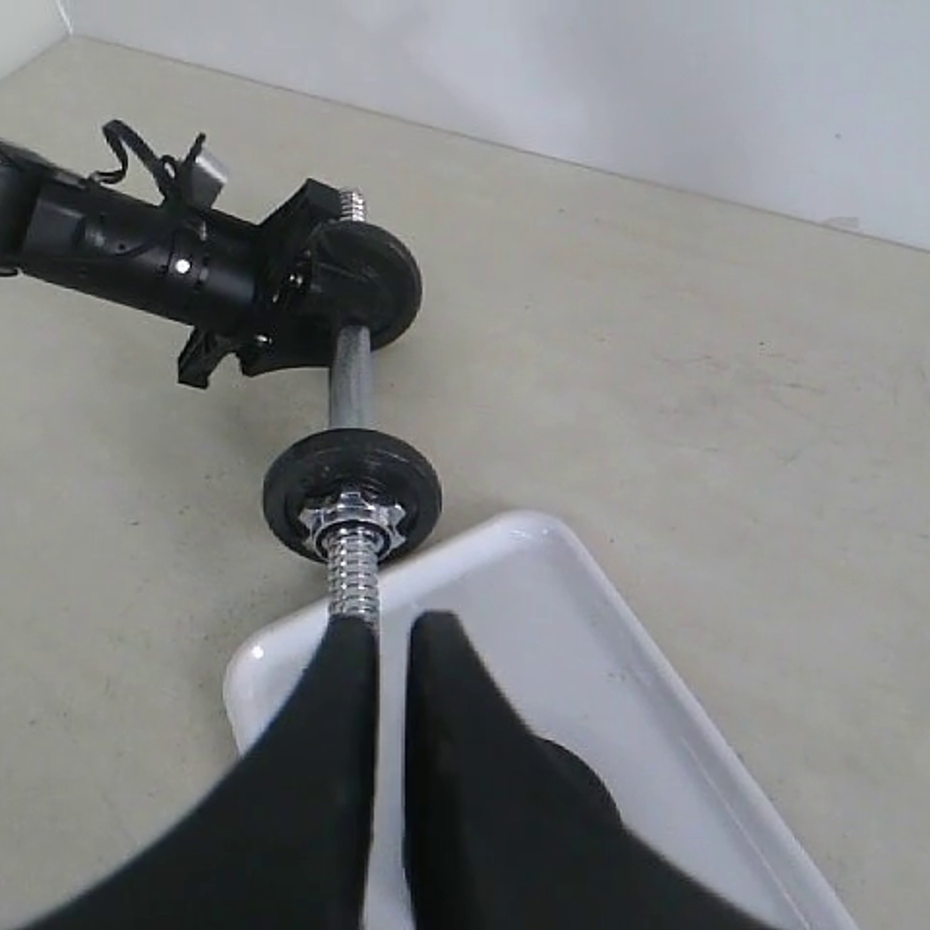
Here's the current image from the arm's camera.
<question>How much approach distance remains between the fingertips and the black disc at x=334, y=460?</question>
<answer>Around 31.7 cm</answer>
<question>Check whether the black disc at x=334, y=460 lies right of the TCP.</question>
<answer>No</answer>
